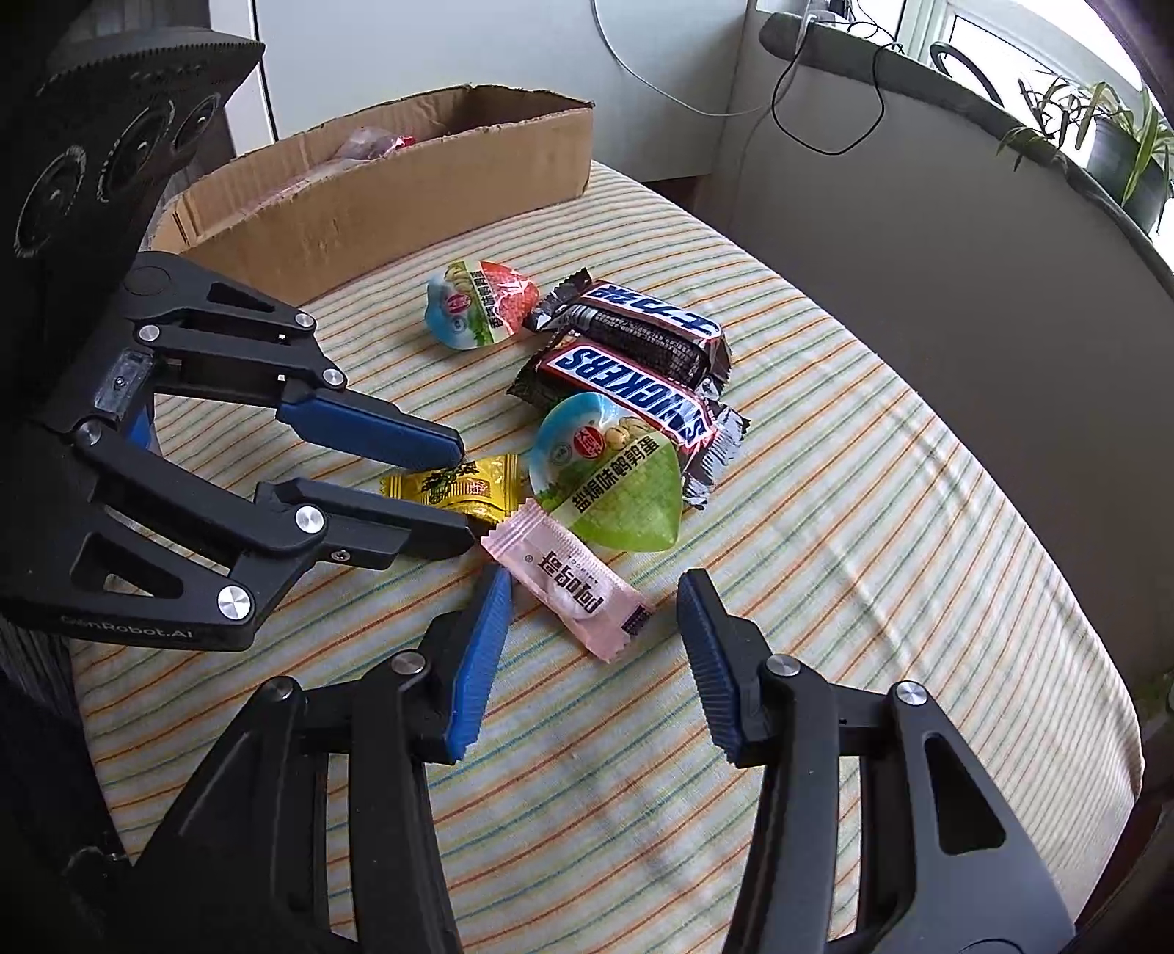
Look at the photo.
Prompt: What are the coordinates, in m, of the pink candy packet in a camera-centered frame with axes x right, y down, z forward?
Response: (0.002, 0.039, 0.120)

